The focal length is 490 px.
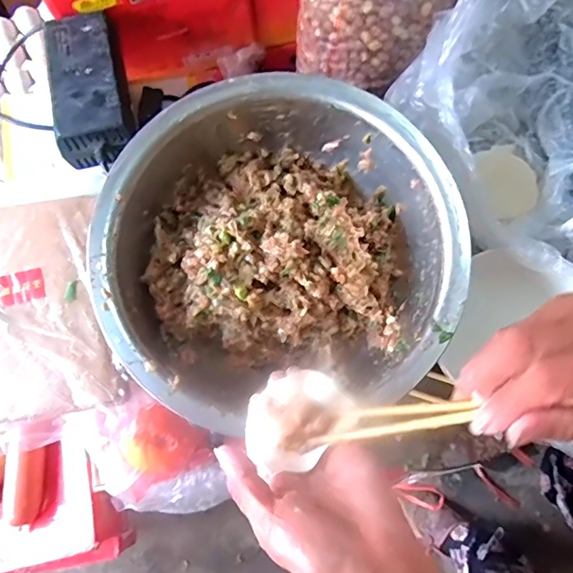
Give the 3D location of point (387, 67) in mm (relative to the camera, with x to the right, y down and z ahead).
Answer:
(115, -247, 555)

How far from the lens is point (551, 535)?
1.033m

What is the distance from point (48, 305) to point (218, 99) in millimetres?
247

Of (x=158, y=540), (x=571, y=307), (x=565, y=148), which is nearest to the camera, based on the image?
(x=571, y=307)

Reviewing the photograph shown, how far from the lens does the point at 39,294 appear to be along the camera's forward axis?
455mm

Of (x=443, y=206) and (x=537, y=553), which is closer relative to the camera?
(x=443, y=206)

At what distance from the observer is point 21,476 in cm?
69.0

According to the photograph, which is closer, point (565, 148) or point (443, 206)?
point (443, 206)

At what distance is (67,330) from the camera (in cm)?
44.4

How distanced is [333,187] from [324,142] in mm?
46

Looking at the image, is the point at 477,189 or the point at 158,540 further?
the point at 158,540

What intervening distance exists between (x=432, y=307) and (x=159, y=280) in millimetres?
251

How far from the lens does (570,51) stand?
20.08 inches

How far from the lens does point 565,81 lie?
526mm

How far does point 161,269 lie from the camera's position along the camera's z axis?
46.8 cm

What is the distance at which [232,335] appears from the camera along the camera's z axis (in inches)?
18.02

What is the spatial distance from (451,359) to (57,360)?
0.374 metres

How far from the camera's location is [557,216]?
50.5 cm

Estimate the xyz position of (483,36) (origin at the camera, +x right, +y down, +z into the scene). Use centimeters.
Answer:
(18.8, -23.9, 47.1)

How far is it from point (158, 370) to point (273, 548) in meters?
0.194

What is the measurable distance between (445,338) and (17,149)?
0.518 m

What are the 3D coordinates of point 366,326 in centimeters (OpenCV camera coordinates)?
(8.0, 4.0, 49.2)

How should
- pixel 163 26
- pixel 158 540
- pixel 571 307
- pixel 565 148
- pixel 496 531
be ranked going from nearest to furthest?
pixel 571 307 < pixel 565 148 < pixel 163 26 < pixel 496 531 < pixel 158 540
